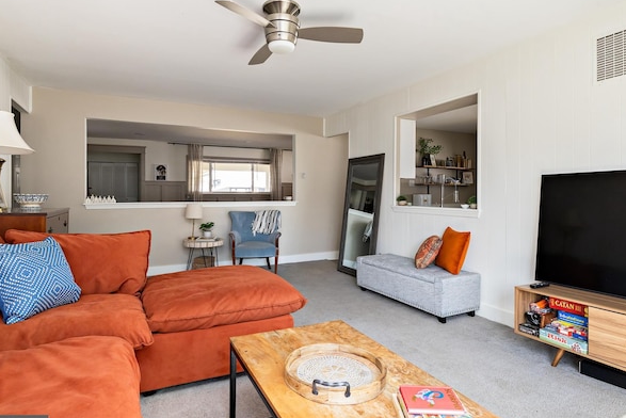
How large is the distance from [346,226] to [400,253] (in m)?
1.12

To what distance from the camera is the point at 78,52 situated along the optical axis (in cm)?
344

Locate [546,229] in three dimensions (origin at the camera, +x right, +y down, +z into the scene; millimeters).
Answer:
(1749, 156, 2746)

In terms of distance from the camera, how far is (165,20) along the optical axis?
2808mm

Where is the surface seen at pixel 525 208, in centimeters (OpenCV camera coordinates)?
(180, 0, 311)

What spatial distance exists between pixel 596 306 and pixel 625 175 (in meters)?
0.85

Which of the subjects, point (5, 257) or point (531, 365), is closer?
point (5, 257)

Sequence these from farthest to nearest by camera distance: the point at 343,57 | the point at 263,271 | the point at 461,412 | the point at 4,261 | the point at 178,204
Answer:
the point at 178,204, the point at 343,57, the point at 263,271, the point at 4,261, the point at 461,412

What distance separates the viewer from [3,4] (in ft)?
8.54

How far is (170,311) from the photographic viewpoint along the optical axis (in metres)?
2.08

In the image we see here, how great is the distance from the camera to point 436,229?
404 cm

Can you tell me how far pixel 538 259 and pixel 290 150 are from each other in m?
7.92

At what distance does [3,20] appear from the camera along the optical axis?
111 inches

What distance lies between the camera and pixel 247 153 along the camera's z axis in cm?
984

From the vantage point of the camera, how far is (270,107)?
5.54m

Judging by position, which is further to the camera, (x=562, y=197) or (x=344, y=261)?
(x=344, y=261)

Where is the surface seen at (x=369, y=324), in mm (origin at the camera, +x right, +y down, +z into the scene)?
(501, 1026, 3255)

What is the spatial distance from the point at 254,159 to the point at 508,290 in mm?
7711

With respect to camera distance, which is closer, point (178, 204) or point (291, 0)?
point (291, 0)

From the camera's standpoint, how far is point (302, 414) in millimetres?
1153

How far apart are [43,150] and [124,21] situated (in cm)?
273

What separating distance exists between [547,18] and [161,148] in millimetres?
8347

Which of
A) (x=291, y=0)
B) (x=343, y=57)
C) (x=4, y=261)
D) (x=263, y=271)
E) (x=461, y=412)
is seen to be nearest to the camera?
(x=461, y=412)
